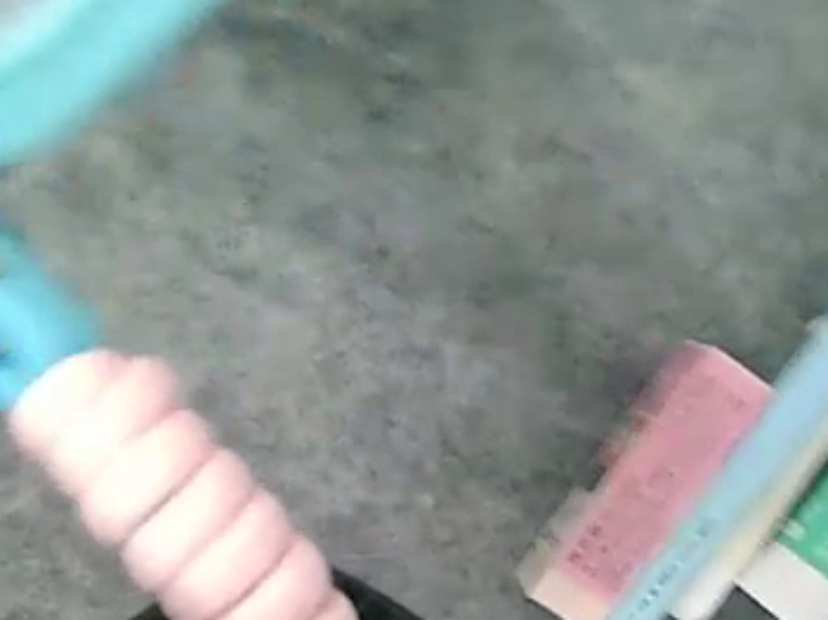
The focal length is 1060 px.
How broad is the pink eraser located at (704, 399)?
1.7 cm
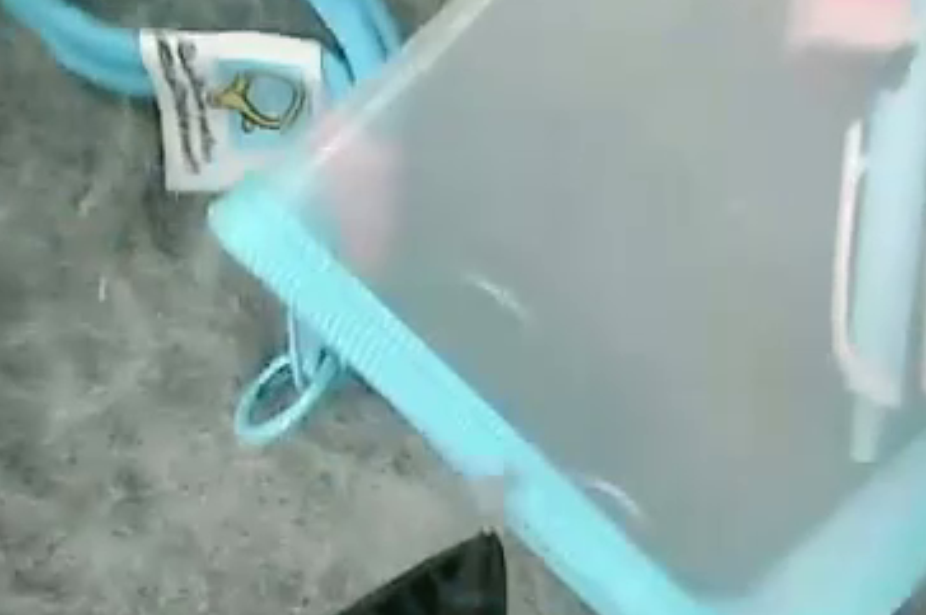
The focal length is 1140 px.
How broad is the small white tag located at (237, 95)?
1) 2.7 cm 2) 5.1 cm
1) 2.7 cm
